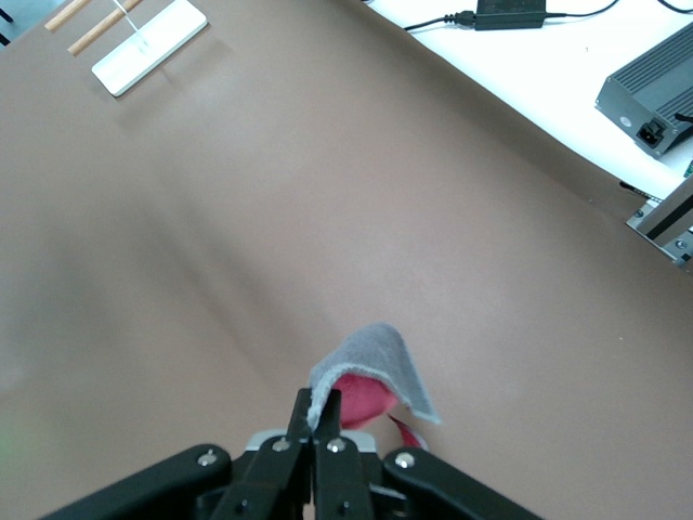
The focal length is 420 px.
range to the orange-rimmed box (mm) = Not in this picture.
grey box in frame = True.
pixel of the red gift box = Not visible.
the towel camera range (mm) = 230
